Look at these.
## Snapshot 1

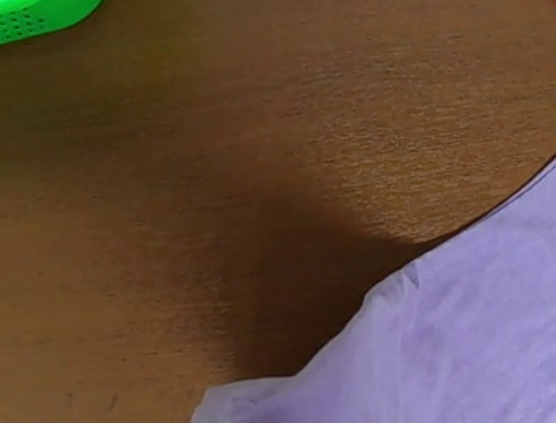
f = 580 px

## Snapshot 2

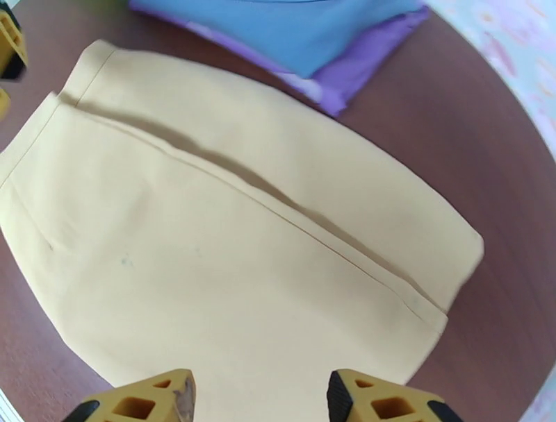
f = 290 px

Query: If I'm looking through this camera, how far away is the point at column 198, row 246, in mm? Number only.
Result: 199
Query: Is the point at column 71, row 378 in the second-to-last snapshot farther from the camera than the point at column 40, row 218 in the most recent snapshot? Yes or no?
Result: Yes
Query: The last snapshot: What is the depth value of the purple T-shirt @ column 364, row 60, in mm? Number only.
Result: 189
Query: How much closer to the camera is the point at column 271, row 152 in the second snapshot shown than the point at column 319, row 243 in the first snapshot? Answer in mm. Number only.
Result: 85
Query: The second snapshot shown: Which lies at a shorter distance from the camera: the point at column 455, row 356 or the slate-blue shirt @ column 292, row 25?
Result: slate-blue shirt @ column 292, row 25
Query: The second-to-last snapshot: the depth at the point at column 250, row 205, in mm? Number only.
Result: 291
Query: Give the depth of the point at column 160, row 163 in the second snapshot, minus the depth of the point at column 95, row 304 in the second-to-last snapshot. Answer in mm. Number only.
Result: -84
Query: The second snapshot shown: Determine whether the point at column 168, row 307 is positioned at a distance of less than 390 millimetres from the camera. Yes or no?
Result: Yes
